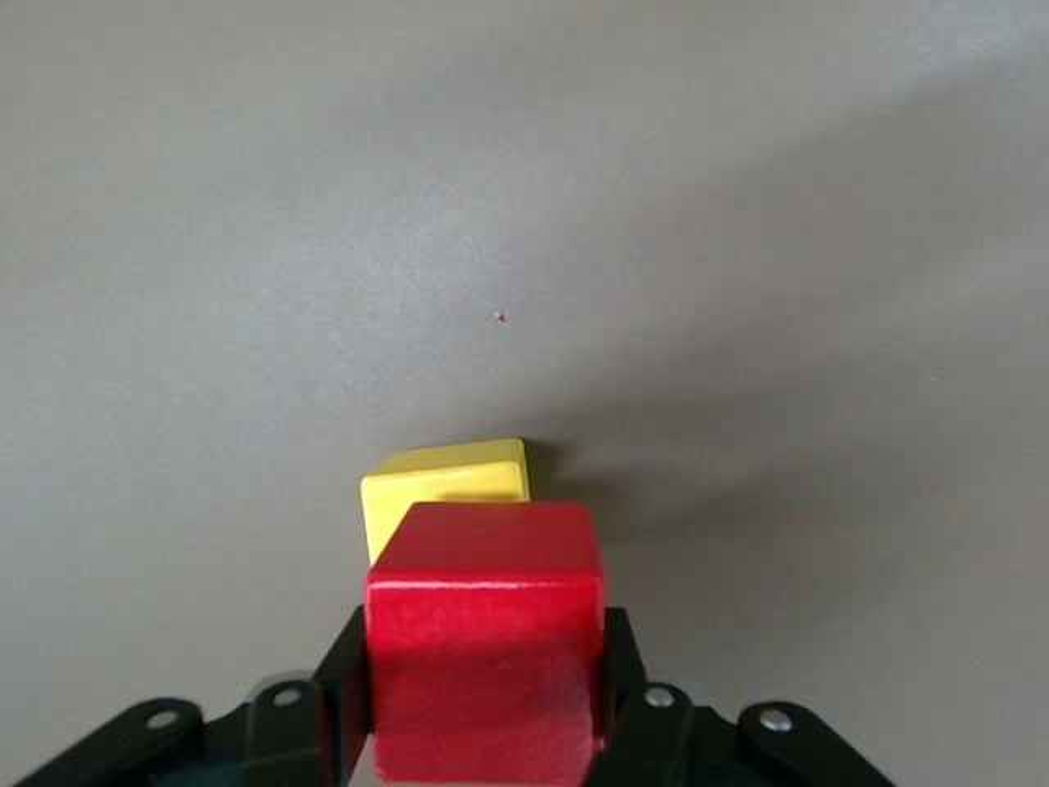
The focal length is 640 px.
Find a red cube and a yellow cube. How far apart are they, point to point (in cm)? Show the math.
Red cube: at (482, 638), depth ≈ 13.2 cm
Yellow cube: at (448, 486), depth ≈ 19.1 cm
Gap in the image plane ≈ 2.8 cm
Depth gap = 19.1 - 13.2 = 5.9 cm
Distance = √(gap in the image plane² + depth gap²) = √(2.8² + 5.9²) = 6.5 cm
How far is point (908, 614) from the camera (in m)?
0.244
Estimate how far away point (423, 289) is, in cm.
22.9
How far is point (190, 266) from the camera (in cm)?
22.8
